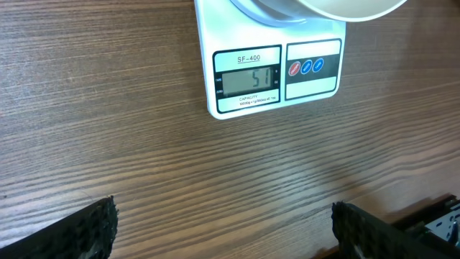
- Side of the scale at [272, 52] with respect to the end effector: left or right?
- Right.
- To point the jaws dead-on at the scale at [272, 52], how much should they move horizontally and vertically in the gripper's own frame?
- Right by 39 mm, up by 41 mm.
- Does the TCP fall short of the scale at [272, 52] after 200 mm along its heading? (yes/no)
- No.
